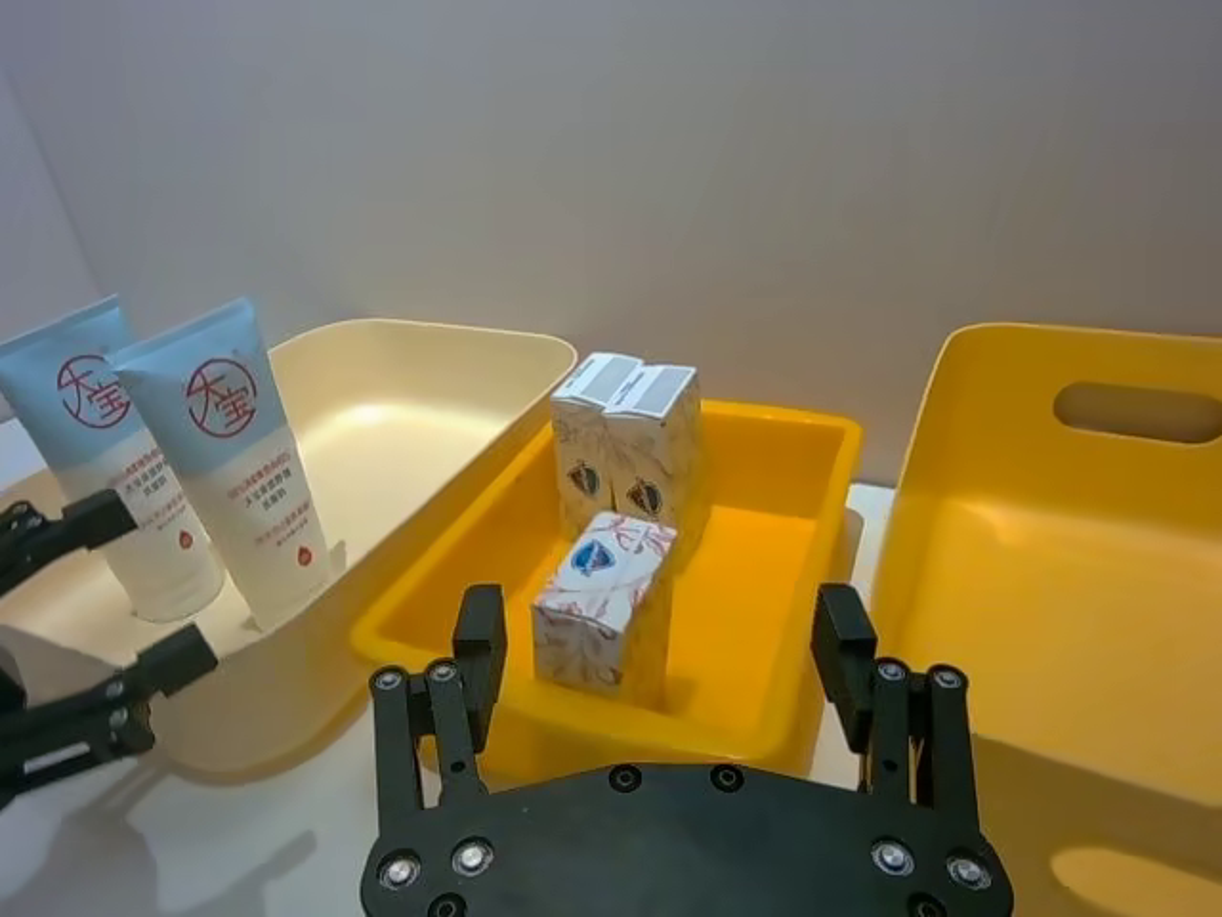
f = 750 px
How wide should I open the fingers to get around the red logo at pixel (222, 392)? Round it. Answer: ~0.03 meters
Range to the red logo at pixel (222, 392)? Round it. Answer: ~0.36 meters
